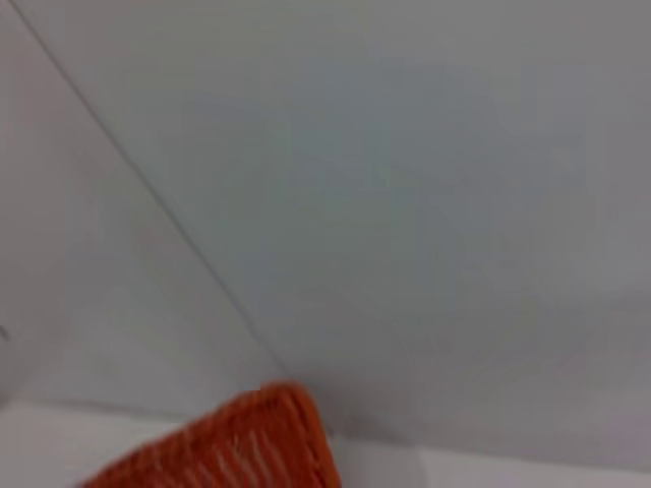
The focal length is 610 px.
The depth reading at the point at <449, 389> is fifteen inches.
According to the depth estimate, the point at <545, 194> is ten inches from the camera.
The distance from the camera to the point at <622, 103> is nine inches.
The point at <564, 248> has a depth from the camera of eleven inches.
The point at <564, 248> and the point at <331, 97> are five inches apart.
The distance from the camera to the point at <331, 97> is eleven inches.
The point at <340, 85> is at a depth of eleven inches.
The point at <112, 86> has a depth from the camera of thirteen inches.
